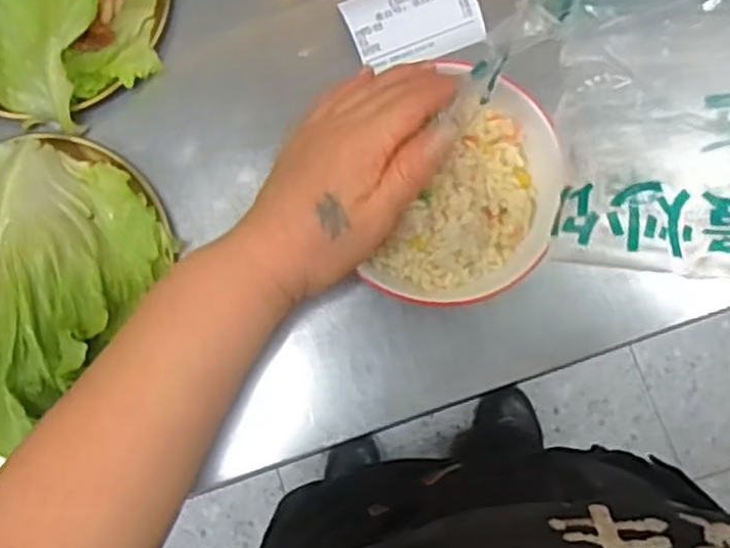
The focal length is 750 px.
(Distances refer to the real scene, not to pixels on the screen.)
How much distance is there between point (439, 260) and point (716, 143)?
151 mm

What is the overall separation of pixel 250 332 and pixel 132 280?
12.8cm

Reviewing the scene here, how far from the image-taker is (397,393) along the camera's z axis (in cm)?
46.0

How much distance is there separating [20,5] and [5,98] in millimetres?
57

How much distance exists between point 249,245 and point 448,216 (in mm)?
115

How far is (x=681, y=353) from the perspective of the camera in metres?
1.311

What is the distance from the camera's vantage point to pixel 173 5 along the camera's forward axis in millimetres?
468

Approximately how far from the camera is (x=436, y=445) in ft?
4.147

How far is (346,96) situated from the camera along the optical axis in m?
0.393

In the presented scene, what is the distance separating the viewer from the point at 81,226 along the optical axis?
0.419m

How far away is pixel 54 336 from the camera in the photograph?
0.406 metres

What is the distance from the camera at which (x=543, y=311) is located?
0.466m

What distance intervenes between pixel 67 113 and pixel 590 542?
0.353 meters

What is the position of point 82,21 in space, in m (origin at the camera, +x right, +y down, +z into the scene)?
(-0.166, -0.147, 0.416)

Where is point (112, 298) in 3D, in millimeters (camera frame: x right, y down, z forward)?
(-150, 14, 424)

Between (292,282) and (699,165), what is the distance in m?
0.172

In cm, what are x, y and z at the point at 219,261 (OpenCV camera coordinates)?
(-7.0, -0.6, 34.7)

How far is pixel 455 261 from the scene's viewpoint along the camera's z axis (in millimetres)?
420
